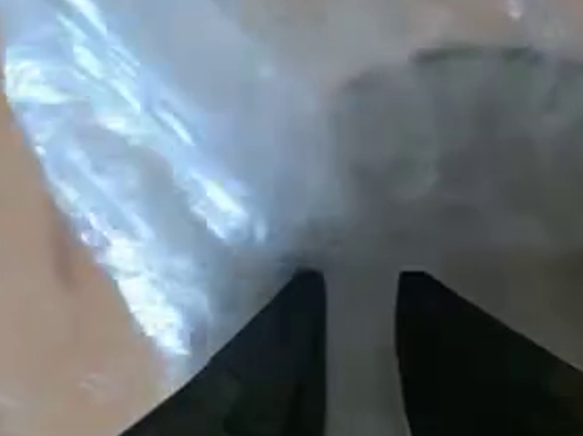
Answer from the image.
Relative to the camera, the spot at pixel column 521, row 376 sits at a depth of 7.0cm.
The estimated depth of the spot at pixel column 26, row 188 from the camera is 25.3cm.
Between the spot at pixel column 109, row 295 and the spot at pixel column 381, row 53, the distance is 12.4cm.
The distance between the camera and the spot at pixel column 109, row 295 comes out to 23.8cm.
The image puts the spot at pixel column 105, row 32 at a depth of 21.6cm.
